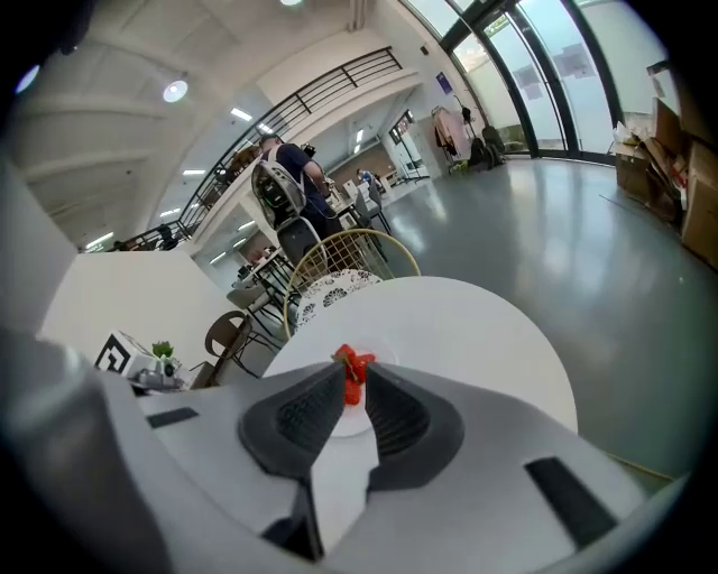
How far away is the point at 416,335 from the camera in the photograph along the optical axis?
239 millimetres

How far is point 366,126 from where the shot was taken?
13.018 feet

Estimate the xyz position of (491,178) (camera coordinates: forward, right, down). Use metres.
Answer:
(2.039, 2.151, -1.662)

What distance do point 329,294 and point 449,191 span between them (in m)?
3.061

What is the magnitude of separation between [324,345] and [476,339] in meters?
0.274

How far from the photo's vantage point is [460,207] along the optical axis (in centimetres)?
194.6

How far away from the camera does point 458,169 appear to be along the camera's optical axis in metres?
3.007

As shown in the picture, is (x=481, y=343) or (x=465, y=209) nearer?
(x=481, y=343)

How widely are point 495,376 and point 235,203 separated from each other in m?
5.406

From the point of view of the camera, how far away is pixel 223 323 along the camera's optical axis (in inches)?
61.80

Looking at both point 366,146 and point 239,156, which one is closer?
point 239,156

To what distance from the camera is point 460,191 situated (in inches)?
91.39

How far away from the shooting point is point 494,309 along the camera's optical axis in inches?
7.46

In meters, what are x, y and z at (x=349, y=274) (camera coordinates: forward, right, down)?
(0.691, -0.037, -0.032)

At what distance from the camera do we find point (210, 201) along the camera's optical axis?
3.735 meters

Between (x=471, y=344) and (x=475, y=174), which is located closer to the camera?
(x=471, y=344)

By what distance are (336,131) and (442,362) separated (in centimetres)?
512.0

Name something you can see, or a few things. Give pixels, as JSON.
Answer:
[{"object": "strawberries", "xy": [351, 366]}]
